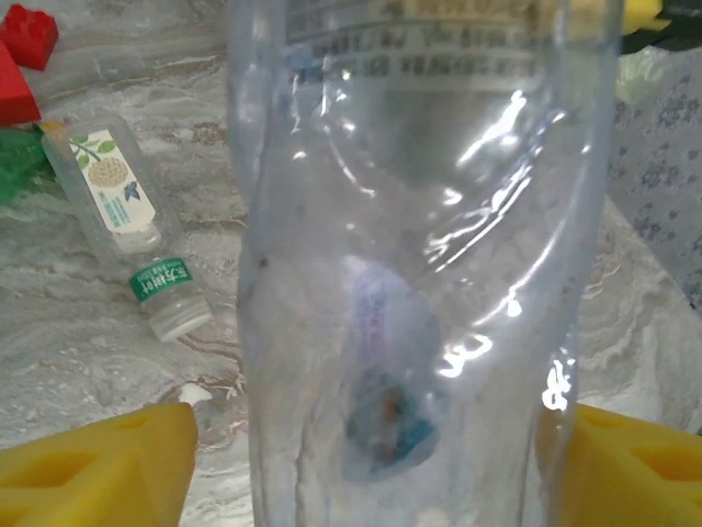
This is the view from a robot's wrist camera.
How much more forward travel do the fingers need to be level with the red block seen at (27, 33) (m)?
About 0.333 meters.
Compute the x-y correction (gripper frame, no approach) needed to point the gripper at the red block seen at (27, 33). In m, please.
Left by 0.280 meters; up by 0.092 meters.
